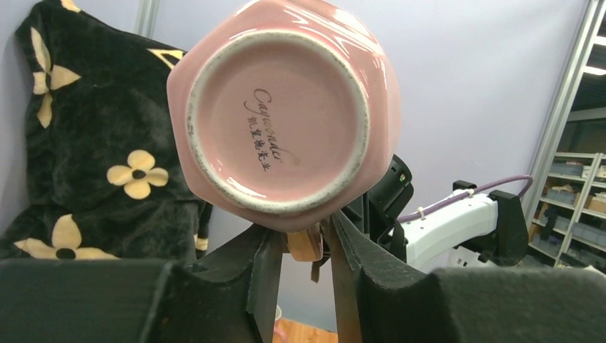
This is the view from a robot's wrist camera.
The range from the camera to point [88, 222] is 56.2 cm.
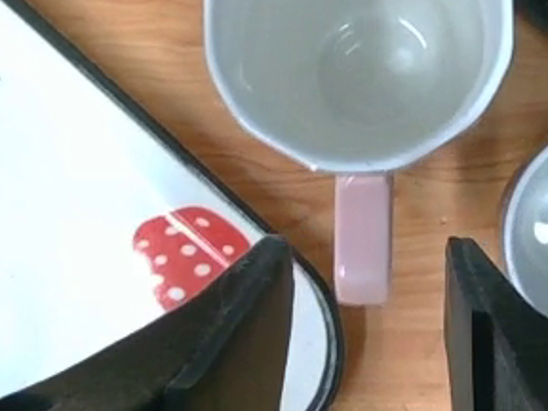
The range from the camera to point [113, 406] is 7.7 cm.
